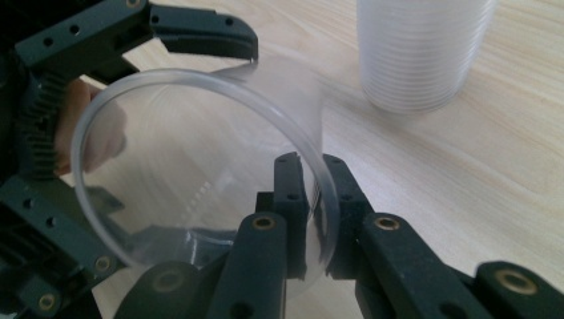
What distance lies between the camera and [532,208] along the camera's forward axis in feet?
0.497

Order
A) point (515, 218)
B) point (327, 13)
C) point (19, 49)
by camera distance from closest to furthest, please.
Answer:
1. point (19, 49)
2. point (515, 218)
3. point (327, 13)

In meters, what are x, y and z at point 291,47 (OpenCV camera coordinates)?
(0.009, -0.099, 0.256)

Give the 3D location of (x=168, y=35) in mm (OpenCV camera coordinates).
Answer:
(-44, -48, 111)

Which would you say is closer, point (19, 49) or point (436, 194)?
point (19, 49)

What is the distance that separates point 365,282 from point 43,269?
0.361 ft

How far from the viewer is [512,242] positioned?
5.77 inches

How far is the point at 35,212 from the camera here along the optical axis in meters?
0.100

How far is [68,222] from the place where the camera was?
0.102 m

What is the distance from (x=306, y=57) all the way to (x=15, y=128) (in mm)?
199

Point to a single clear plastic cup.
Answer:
[200, 173]

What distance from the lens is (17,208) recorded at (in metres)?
0.100

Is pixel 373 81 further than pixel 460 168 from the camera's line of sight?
Yes

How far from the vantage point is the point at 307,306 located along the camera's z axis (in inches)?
6.19

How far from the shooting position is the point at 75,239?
10.2 centimetres

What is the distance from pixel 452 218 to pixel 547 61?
0.128 m

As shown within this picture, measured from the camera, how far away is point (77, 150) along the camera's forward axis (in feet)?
0.316

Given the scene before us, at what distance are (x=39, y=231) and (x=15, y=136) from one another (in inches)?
1.42
